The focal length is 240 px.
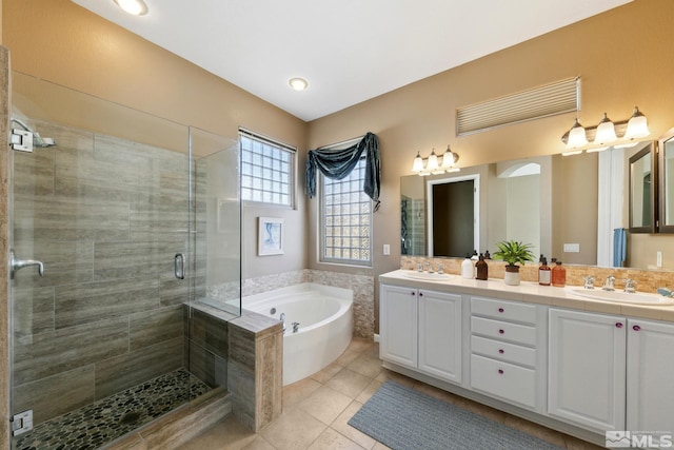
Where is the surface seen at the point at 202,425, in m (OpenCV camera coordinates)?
(-0.88, 1.31, 1.60)

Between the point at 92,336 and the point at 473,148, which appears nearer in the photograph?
the point at 92,336

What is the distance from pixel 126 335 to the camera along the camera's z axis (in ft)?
6.34

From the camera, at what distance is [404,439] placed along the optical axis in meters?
1.53

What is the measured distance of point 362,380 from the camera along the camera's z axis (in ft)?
7.01

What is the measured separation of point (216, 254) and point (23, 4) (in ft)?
6.50

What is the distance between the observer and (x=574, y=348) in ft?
4.89

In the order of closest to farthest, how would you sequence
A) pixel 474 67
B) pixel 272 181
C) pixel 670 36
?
pixel 670 36 < pixel 474 67 < pixel 272 181

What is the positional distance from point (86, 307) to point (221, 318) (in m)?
0.95

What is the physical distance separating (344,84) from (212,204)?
1.84 metres

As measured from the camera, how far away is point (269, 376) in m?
1.66

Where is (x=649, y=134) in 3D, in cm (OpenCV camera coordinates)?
(213, -62, 166)

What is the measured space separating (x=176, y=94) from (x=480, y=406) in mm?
3596

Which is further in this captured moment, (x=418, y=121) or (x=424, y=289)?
(x=418, y=121)

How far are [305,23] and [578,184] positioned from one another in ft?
7.95

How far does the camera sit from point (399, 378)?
2.17m

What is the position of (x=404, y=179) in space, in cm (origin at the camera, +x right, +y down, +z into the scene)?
(75, -50, 270)

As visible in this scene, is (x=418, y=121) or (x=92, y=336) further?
(x=418, y=121)

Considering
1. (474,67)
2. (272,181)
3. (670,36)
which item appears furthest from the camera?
(272,181)

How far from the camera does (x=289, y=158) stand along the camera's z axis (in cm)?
330

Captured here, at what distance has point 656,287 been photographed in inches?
63.7

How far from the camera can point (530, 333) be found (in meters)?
1.62

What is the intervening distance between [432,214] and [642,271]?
1467mm
